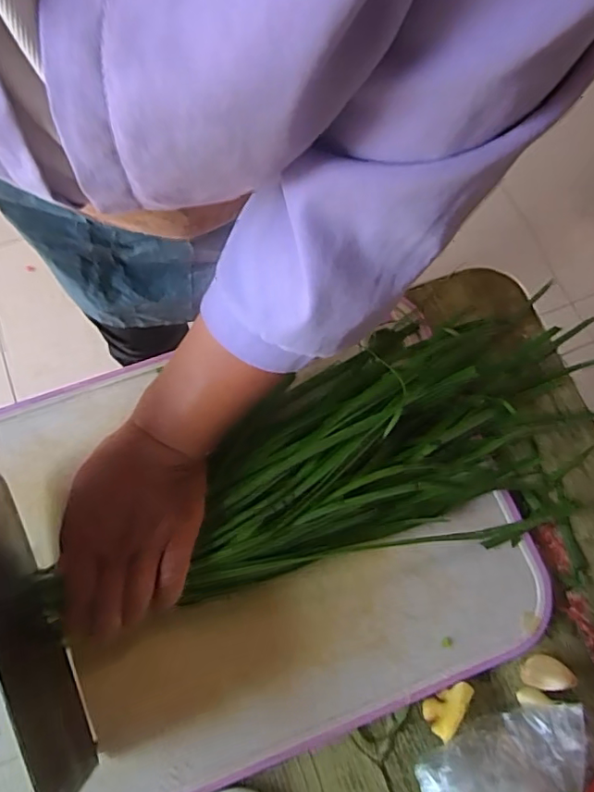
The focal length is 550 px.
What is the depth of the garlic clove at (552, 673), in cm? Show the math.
Edge pixels: (520, 665), (576, 685)
Physical size ≈ 3.7 cm
Size in the image = √((576 − 520)² + (685 − 665)²) = 59 px
Distance = focal length × physical size ÷ size in the image = 550 × 3.7 ÷ 59 = 34.5 cm
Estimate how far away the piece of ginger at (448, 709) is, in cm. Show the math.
Edge pixels: (424, 719), (473, 689)
Physical size ≈ 3.5 cm
Size in the image = √((473 − 424)² + (719 − 689)²) = 57 px
Distance = focal length × physical size ÷ size in the image = 550 × 3.5 ÷ 57 = 33.8 cm
